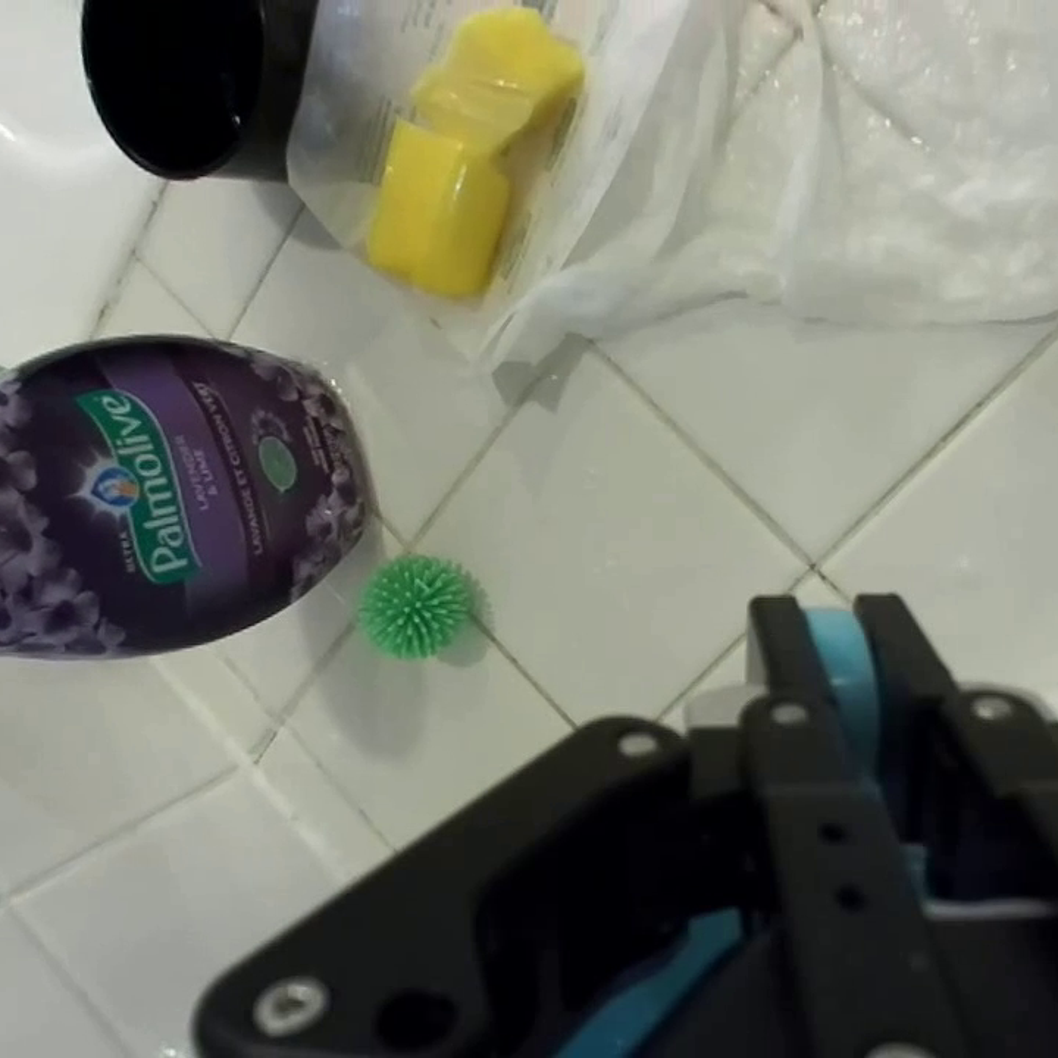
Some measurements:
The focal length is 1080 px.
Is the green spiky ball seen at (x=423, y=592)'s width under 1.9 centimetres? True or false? false
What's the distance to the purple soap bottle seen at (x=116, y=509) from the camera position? Estimated at 31 centimetres.
